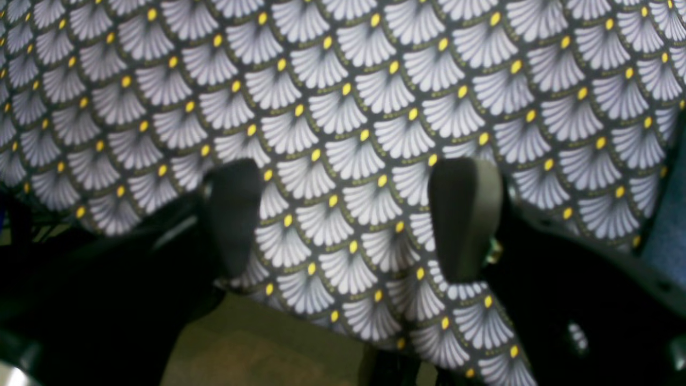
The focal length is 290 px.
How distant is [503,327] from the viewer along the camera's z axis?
0.158 m

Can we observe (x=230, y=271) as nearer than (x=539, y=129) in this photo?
Yes

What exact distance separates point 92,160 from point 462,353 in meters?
0.237

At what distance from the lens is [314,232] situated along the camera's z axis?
0.163 meters

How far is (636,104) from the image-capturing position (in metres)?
0.150

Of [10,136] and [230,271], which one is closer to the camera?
[230,271]

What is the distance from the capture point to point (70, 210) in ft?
0.553

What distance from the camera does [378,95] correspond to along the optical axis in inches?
6.29

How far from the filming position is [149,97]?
0.166 meters

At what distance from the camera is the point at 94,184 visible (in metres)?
0.168

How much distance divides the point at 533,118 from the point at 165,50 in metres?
0.207

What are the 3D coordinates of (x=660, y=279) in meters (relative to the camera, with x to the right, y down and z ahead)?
(0.055, 0.015, 0.051)

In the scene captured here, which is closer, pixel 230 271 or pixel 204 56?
pixel 230 271

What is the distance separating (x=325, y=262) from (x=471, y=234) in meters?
0.102

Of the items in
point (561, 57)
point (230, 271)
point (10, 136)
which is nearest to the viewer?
point (230, 271)

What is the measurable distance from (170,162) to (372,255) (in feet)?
0.417

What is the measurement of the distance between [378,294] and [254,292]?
7.0 centimetres

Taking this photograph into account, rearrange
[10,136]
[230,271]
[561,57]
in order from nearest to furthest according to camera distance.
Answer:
[230,271], [561,57], [10,136]

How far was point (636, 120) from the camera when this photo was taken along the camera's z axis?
0.151 m

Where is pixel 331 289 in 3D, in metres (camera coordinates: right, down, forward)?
(-0.009, 0.052, 0.162)

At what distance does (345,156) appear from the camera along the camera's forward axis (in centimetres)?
16.1

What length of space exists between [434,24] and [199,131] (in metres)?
0.143

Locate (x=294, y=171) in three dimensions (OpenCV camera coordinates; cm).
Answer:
(-3.0, -1.4, 16.2)
